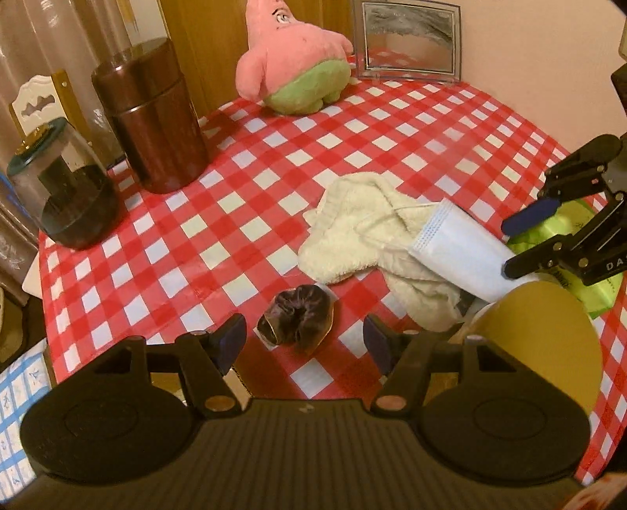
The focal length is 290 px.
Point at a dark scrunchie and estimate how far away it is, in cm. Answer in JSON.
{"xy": [296, 319], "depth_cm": 23.5}
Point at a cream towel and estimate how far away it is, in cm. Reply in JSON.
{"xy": [352, 232], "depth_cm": 28.1}
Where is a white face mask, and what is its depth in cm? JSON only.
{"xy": [458, 251], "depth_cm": 20.1}
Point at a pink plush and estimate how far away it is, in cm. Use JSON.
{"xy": [297, 66], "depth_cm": 35.5}
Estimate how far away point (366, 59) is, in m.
0.458
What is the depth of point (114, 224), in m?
0.346
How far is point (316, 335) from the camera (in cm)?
22.8
